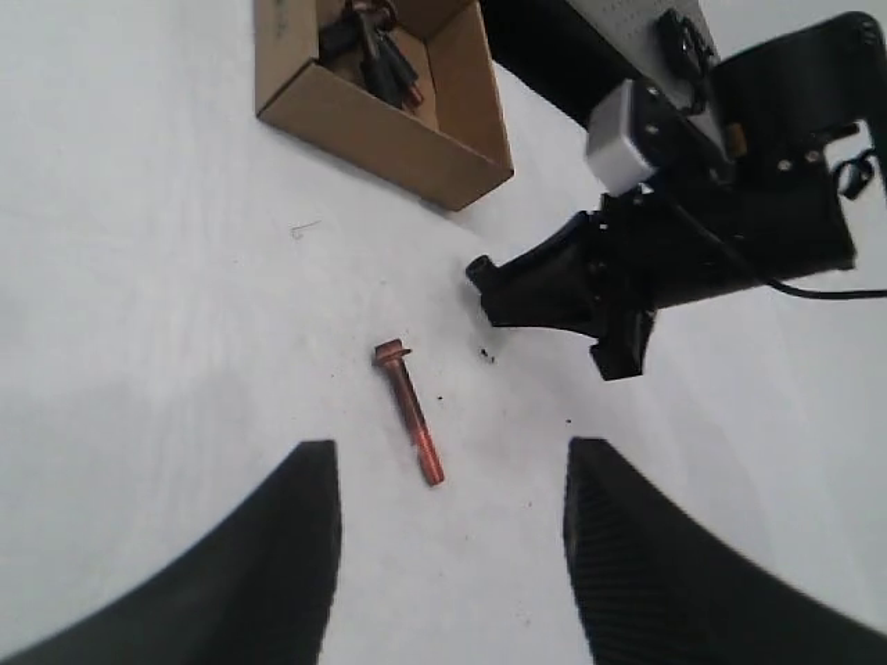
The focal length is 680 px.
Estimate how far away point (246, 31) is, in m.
0.36
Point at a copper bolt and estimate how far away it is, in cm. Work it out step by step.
Location: (390, 353)
Edge pixels: (387, 344), (444, 474)
Size in the image = sqrt((444 - 387)^2 + (474 - 344)^2) = 142 px
Real size ≈ 6.9 cm
Distance = focal length * real size / size in the image = 680 * 6.9 / 142 = 33.0 cm
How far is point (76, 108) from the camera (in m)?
0.27
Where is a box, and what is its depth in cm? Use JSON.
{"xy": [445, 153], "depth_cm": 38.4}
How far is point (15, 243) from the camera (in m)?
0.23
